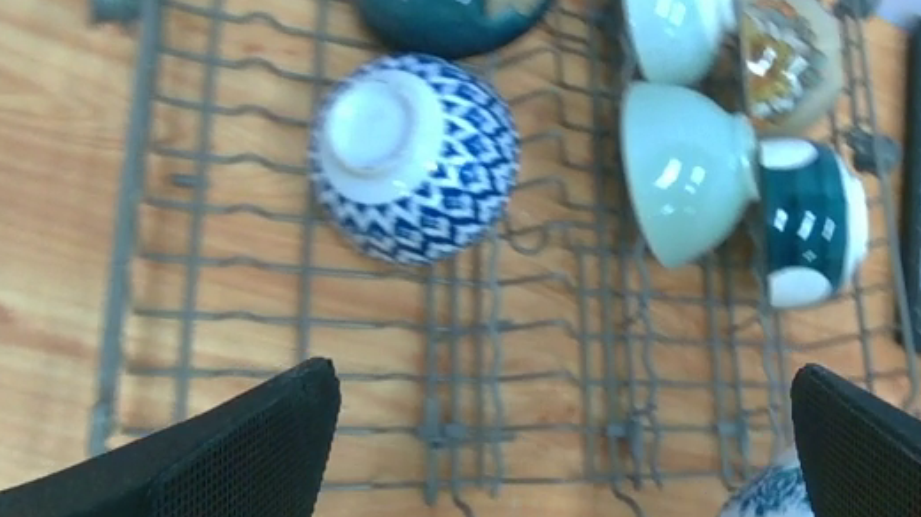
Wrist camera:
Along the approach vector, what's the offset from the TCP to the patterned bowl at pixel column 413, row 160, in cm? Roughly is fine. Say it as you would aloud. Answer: twenty centimetres
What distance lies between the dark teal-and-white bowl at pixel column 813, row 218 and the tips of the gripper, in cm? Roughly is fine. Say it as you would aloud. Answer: thirty-four centimetres
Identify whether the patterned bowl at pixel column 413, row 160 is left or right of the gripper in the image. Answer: left
